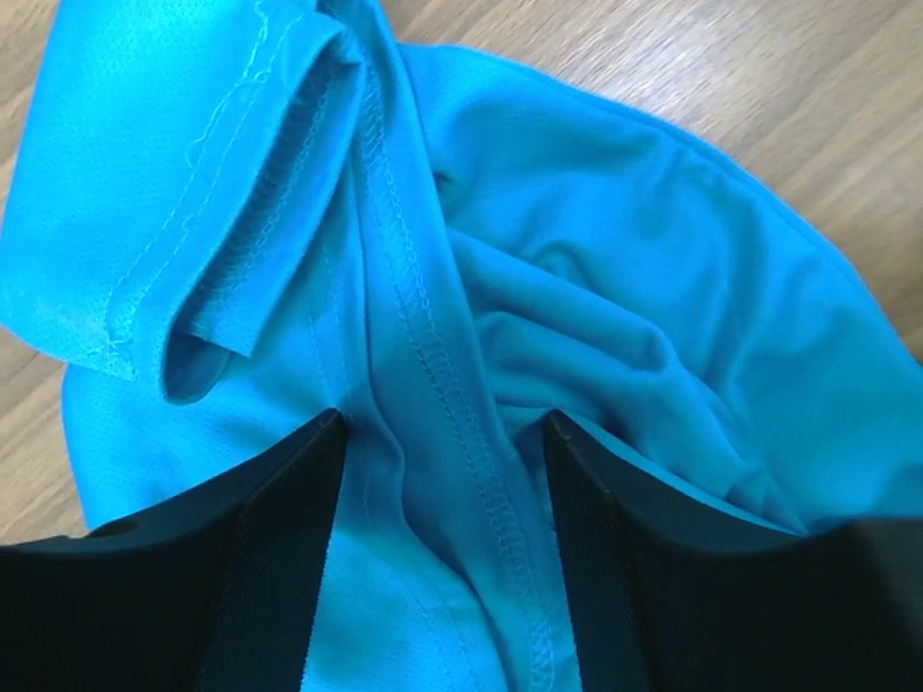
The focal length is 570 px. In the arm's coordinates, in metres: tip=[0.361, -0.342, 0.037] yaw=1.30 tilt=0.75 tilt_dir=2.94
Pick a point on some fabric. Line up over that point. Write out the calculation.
Fabric: pixel (283, 215)
Spot straight below the gripper: (441, 424)
Error right in the image ≈ -0.034 m
Error up in the image ≈ 0.053 m
Image right, in the arm's axes = (cos(yaw), sin(yaw)) = (cos(1.30), sin(1.30)) = (0.267, 0.964)
Image up, in the arm's axes = (-sin(yaw), cos(yaw)) = (-0.964, 0.267)
Move = error right × image right + error up × image up = -0.034 × (0.267, 0.964) + 0.053 × (-0.964, 0.267) = (-0.060, -0.019) m
New position = tip + move = (0.361, -0.342) + (-0.060, -0.019) = (0.301, -0.361) m
Distance to move = √((-0.060)² + (-0.019)²) = 0.063 m
Lined up before the move (within 0.02 m)? 0.063 ≥ 0.02, so no
